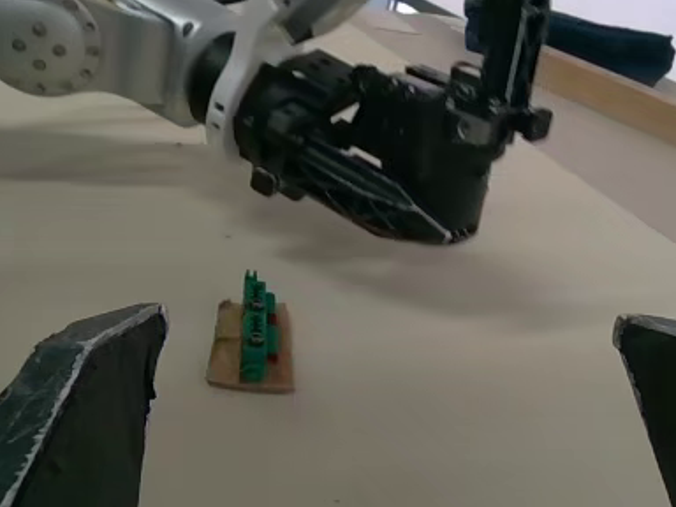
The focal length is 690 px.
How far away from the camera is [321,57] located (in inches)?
12.38

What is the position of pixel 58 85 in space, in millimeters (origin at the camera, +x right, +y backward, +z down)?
(-129, -323, -78)

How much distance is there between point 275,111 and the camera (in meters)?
0.298

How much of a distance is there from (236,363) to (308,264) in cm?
8.2

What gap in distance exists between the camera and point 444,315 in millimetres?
297

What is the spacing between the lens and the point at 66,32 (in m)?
0.309

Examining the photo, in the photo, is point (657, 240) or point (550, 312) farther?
point (657, 240)

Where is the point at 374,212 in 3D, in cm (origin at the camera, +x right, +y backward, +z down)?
(1.6, -28.7, -1.7)

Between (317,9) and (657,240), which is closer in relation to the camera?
(317,9)

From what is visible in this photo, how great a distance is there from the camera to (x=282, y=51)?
0.308 meters

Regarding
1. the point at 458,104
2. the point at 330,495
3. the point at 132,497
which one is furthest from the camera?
the point at 458,104

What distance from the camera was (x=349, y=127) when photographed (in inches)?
11.88

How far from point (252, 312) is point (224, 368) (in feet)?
0.076

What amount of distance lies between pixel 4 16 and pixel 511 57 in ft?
0.718

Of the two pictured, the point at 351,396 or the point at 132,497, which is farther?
the point at 351,396

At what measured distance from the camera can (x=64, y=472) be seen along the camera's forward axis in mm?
67

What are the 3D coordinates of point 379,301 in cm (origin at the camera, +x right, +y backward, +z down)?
(1.8, -29.7, 2.1)

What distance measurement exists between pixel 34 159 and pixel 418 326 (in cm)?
21.0

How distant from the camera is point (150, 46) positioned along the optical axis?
12.60 inches

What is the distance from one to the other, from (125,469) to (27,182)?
280mm

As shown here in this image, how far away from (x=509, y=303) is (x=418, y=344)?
0.062 metres

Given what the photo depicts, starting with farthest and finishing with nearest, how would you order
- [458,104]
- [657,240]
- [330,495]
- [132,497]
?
[657,240]
[458,104]
[330,495]
[132,497]

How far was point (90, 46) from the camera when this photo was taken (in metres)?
0.315
